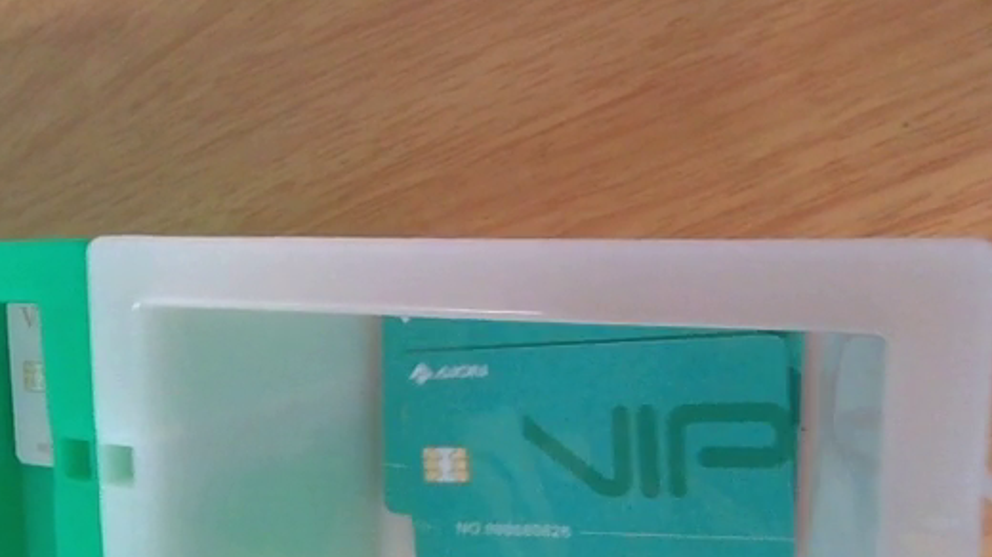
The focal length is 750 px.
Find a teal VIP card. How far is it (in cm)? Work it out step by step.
Location: (613, 454)
Edge pixels: (385, 446), (795, 462)
Size in the image = √((795 − 385)² + (462 − 446)²) = 410 px
True size ≈ 9.2 cm
Distance from the camera = focal length × true size ÷ size in the image = 750 × 9.2 ÷ 410 = 16.8 cm
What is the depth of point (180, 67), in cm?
19.5
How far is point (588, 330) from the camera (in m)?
0.16
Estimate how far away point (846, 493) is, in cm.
15.3
